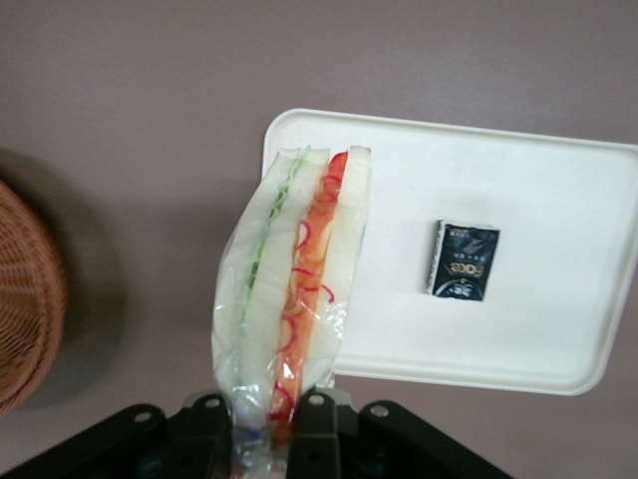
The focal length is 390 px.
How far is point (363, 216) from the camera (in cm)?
16.2
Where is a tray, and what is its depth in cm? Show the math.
Pixel: (559, 197)
Endpoints: (431, 382), (458, 127)
Size in pixels = sqrt((458 - 431)**2 + (382 - 127)**2) = 256 px
Actual size ~ 27.3 cm
Depth = focal length * actual size / size in pixels = 390 * 27.3 / 256 = 41.6 cm
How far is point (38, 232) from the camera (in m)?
0.344
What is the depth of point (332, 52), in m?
0.360
